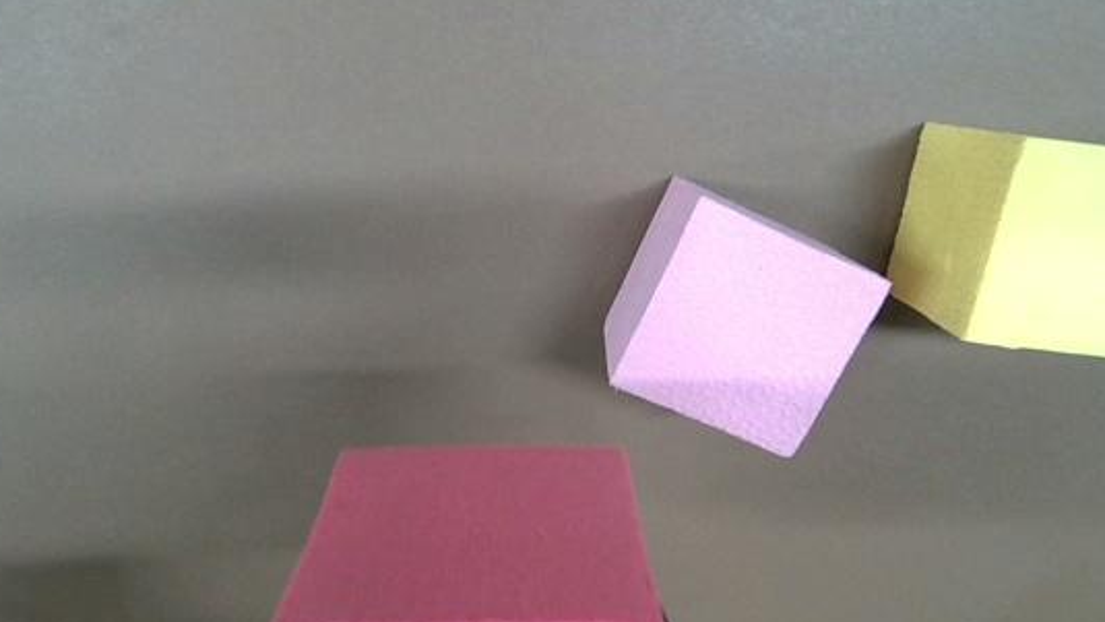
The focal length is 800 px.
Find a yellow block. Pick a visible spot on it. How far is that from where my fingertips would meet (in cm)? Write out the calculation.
Where the fingertips would meet: at (483, 598), depth ~ 16.4 cm
Yellow block: at (1037, 242), depth ~ 21.9 cm
Forward = object depth - fingertip depth = 21.9 - 16.4 = 5.5 cm
Right of the fingertips ~ 14.9 cm
Down from the fingertips ~ -7.7 cm
Straight-line distance = sqrt(forward**2 + right**2 + down**2) = sqrt(5.5**2 + 14.9**2 + (-7.7)**2) = 17.7 cm
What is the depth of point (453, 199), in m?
0.28
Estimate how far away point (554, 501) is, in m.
0.15
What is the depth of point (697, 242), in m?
0.22
